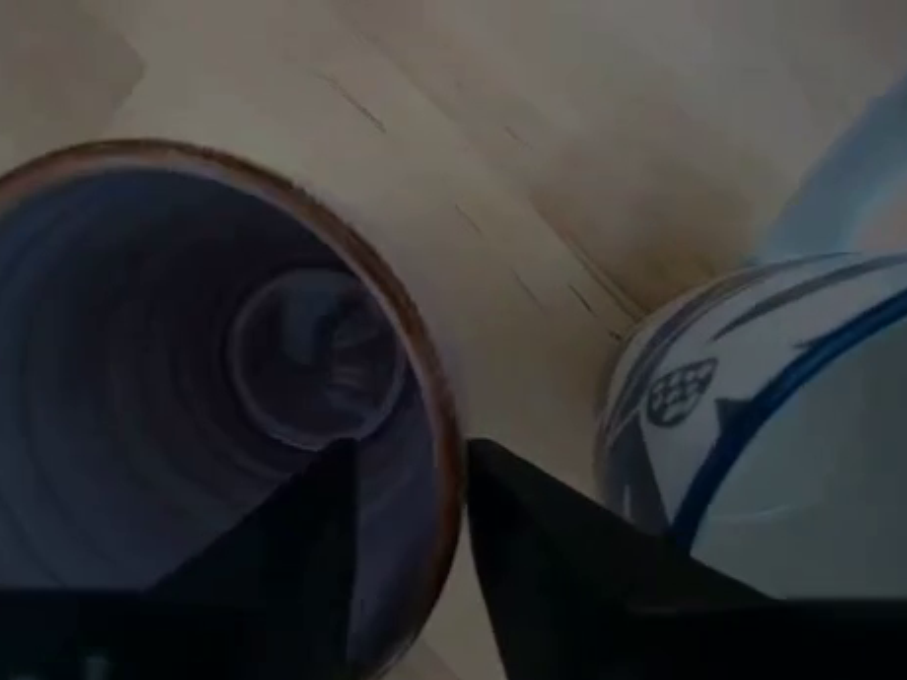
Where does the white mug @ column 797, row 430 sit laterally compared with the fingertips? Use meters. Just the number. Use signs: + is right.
+0.10
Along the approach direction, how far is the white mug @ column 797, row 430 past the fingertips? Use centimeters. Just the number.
5
